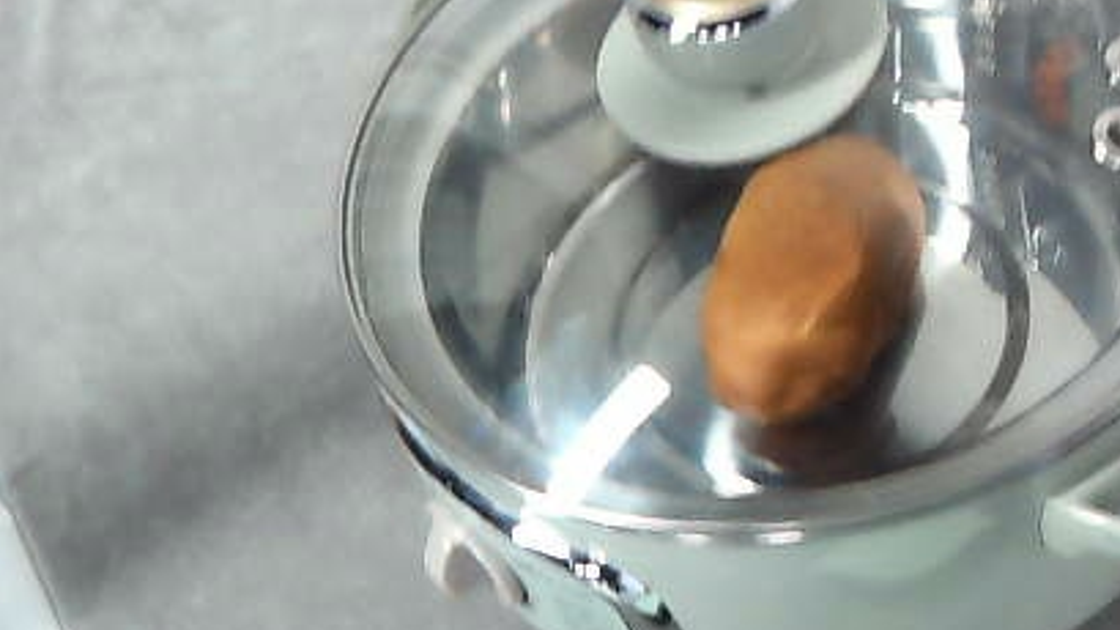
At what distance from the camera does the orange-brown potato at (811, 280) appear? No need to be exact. 34 cm
